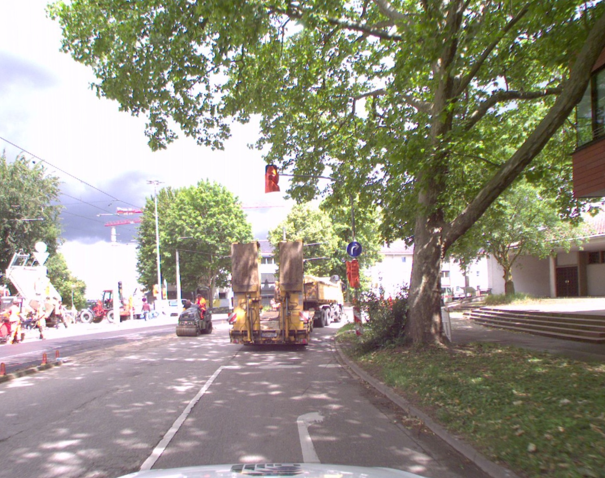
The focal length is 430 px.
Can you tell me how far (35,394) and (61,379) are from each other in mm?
1553

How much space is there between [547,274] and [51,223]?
53.5m

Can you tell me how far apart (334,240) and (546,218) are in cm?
3431

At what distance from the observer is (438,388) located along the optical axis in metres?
6.18

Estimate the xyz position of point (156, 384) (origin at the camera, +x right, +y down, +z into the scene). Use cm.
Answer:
(-283, 275, 770)

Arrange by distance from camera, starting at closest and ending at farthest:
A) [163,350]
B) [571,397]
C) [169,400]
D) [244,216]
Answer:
[571,397] → [169,400] → [163,350] → [244,216]

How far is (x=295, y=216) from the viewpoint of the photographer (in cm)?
5643

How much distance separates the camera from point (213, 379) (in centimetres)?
825

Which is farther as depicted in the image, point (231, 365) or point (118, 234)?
point (118, 234)

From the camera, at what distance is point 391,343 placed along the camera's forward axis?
33.8 ft

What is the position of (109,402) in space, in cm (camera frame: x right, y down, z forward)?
(-307, 254, 622)

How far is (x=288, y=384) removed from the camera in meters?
7.79

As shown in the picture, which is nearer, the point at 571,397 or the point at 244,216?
the point at 571,397

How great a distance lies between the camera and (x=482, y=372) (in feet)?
24.1

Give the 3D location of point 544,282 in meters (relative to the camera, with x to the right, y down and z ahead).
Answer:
(20.09, 3.86, 38.32)

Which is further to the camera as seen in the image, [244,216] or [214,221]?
[244,216]

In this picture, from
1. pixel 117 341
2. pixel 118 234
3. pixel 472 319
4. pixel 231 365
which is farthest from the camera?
pixel 118 234

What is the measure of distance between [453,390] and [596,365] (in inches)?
132

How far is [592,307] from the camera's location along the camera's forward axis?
18051 millimetres

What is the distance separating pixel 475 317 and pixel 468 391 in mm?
16856

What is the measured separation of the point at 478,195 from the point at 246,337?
24.1ft

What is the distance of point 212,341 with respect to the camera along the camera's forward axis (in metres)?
16.5

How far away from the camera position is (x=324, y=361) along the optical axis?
35.5ft
